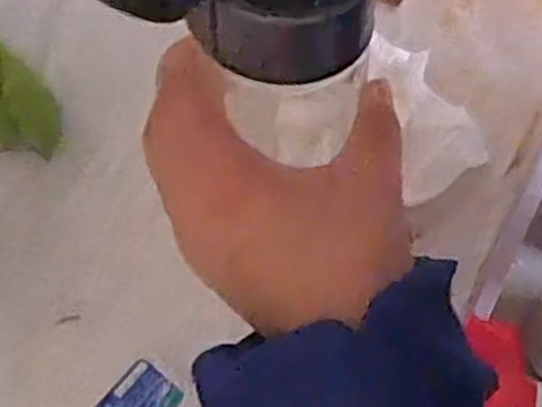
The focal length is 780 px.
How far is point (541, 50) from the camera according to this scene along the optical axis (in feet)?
1.79

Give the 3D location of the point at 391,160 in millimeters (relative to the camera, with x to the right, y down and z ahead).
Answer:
(49, -18, 316)

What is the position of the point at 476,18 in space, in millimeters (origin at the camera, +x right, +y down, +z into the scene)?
(150, -137, 559)

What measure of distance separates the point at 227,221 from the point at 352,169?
52 millimetres

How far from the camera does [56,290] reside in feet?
1.80

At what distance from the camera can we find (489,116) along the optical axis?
523 millimetres

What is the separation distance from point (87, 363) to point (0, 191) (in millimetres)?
132

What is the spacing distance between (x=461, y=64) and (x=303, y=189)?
0.938 feet

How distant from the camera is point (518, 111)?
52.7 centimetres

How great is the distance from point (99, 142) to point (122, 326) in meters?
0.13

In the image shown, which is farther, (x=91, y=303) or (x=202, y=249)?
(x=91, y=303)

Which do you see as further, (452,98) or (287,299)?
(452,98)

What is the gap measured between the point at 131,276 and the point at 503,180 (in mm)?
256

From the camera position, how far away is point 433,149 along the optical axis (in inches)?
19.70

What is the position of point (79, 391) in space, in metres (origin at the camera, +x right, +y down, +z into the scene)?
(-0.114, 0.116, 0.517)

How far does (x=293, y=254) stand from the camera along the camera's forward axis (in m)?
0.30

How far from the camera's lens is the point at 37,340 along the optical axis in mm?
537

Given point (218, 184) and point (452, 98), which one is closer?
point (218, 184)

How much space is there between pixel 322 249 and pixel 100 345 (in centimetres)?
27.2

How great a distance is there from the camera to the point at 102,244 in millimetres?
556

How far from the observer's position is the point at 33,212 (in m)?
0.57
